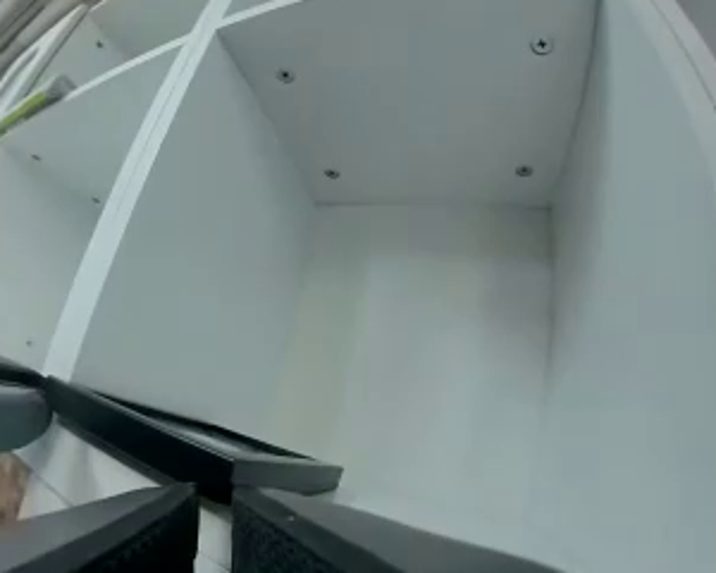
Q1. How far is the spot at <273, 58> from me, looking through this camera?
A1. Roughly 252 millimetres.

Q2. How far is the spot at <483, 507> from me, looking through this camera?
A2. Roughly 296 millimetres.

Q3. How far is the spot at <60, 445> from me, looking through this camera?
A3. Roughly 118 millimetres.

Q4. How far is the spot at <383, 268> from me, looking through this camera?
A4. Roughly 396 millimetres.

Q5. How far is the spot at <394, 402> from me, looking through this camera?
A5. Roughly 344 millimetres.

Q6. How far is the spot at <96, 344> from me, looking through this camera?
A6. Roughly 148 millimetres.

